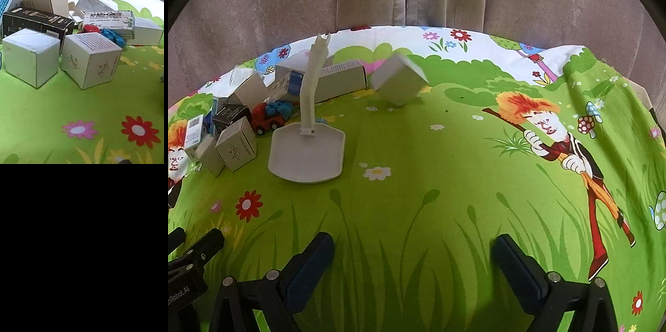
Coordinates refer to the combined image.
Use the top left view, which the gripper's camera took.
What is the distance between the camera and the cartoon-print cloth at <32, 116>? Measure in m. Maybe 0.13 metres.
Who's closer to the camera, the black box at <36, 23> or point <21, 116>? Point <21, 116>, it seems.
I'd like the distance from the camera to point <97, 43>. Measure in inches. 6 inches or so.
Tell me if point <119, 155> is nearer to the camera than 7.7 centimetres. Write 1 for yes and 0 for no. 0
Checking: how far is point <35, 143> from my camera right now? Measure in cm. 11 centimetres, roughly.
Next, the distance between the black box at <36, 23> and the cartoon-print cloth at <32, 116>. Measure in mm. Around 108 millimetres.
